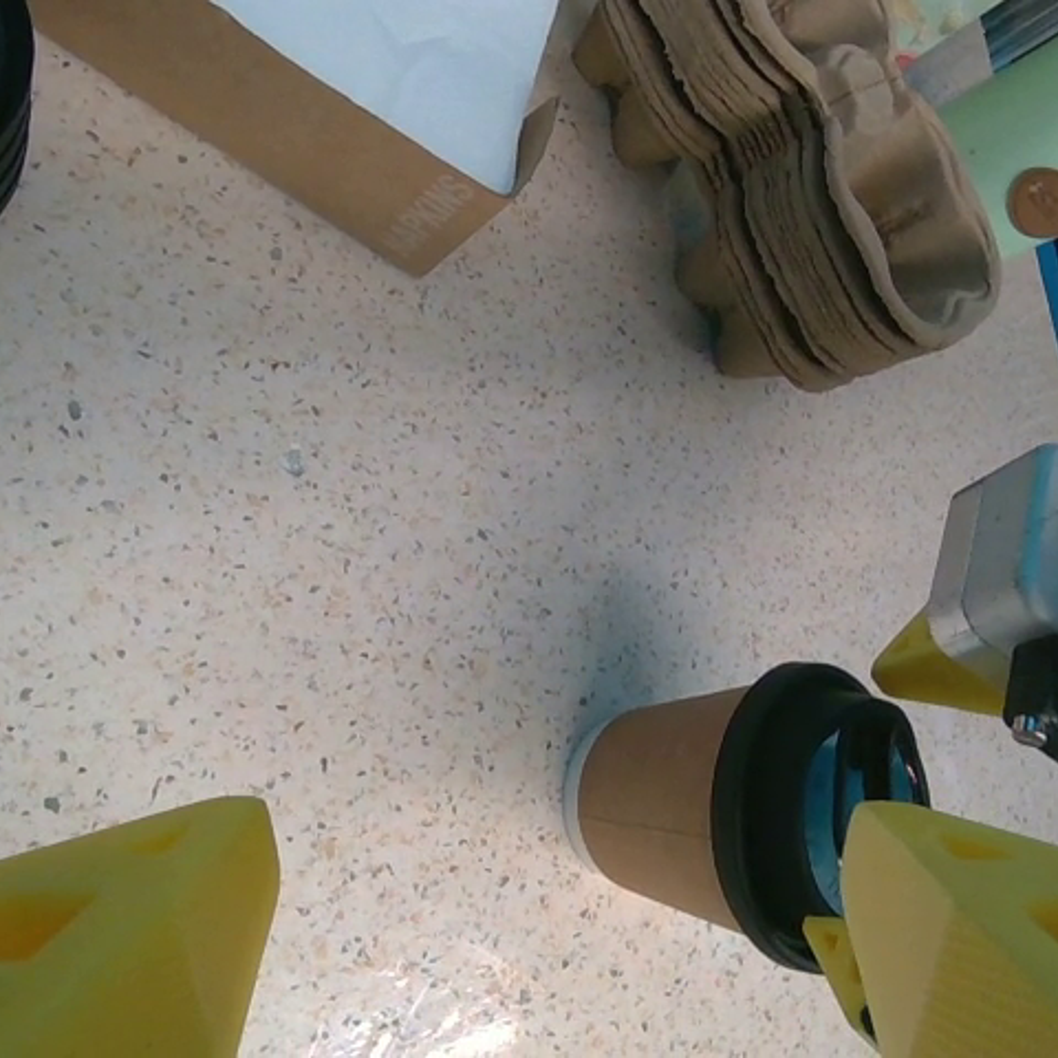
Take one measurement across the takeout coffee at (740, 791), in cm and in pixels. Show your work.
Real size ~ 8.9 cm
Edge pixels: (666, 904), (825, 666)
Size in the image = sqrt((825 - 666)**2 + (904 - 666)**2) = 286 px
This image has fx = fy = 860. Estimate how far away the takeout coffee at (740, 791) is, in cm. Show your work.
Depth = focal length * real size / size in the image = 860 * 8.9 / 286 = 26.8 cm
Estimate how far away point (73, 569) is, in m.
0.229
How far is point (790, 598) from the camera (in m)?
0.413
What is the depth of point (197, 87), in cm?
25.3
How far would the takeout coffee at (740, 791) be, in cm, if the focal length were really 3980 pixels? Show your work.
Depth = focal length * real size / size in the image = 3980 * 8.9 / 286 = 123.9 cm
